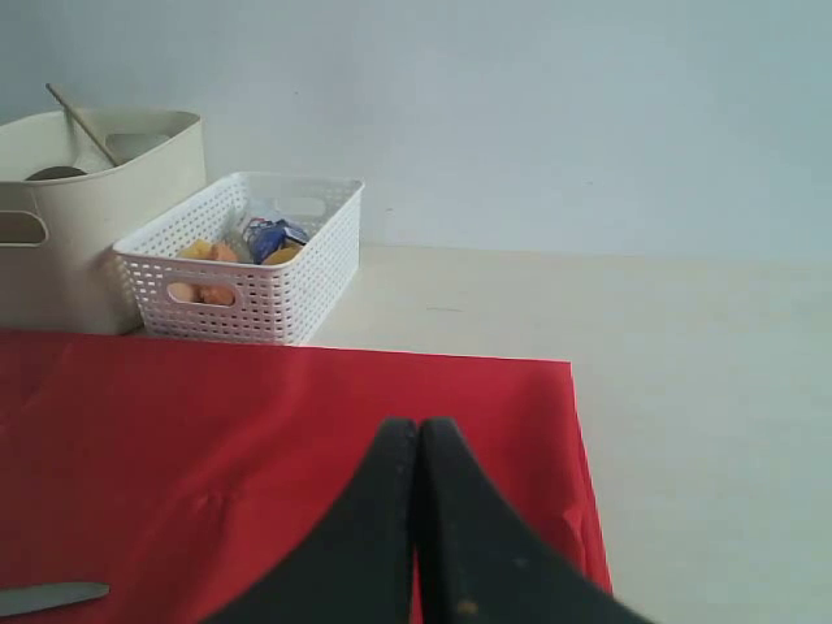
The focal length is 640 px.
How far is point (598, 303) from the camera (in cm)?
59.8
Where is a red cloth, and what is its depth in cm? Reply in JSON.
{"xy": [169, 467], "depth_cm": 39.1}
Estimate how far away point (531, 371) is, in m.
0.481
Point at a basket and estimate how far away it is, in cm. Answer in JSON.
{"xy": [284, 299], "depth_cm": 48.2}
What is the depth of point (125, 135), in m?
0.694
